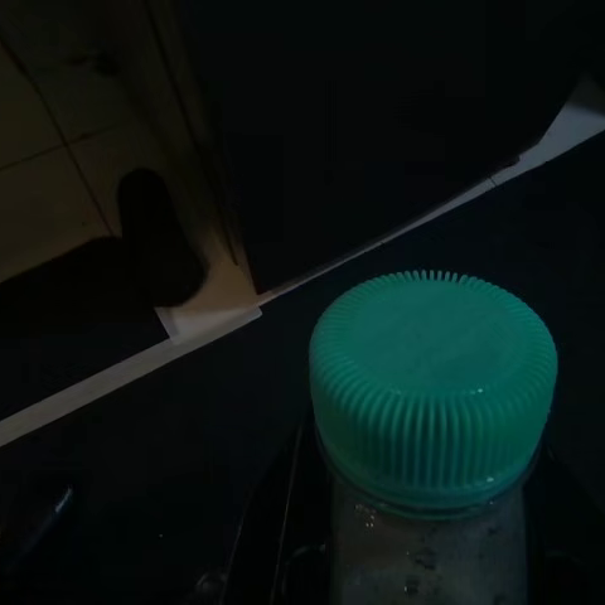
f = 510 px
- How far does the camera sit from the green ribbed cap at [430, 386]?
A: 3.5 inches
B: 2.5 inches
- B
- Any idea how wide the green ribbed cap at [430, 386] is?
A: 2.4 inches
B: 1.3 inches
- B
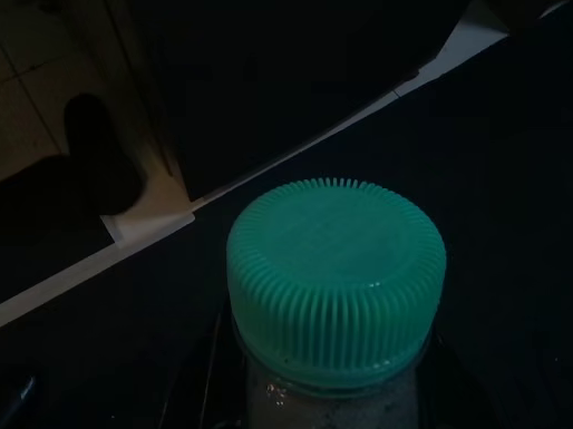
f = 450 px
- How far does the camera sit from the ribbed green cap at [333, 285]?
A: 2.4 inches
B: 1.4 inches
- A
- Any idea how wide the ribbed green cap at [333, 285] is?
A: 2.4 inches
B: 1.3 inches
C: 0.7 inches
D: 0.3 inches
- B
